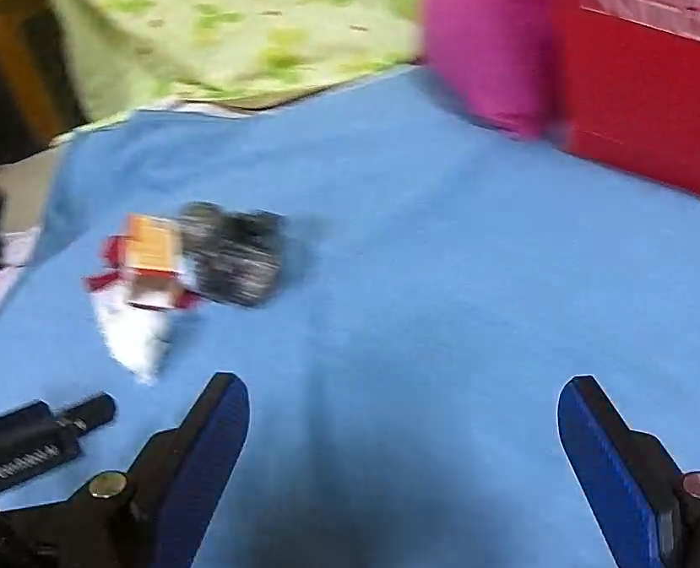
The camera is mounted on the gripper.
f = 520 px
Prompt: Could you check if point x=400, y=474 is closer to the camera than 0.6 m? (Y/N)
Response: Y

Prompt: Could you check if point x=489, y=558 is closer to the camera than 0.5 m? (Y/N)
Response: Y

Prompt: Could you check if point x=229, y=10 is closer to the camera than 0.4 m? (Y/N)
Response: N

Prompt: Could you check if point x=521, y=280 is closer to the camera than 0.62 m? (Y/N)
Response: Y

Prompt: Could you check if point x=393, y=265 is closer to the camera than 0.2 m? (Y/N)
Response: N

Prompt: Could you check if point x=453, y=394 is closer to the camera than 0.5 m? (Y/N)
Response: Y

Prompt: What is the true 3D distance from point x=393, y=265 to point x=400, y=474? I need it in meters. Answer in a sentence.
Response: The distance separating point x=393, y=265 and point x=400, y=474 is roughly 0.183 m.

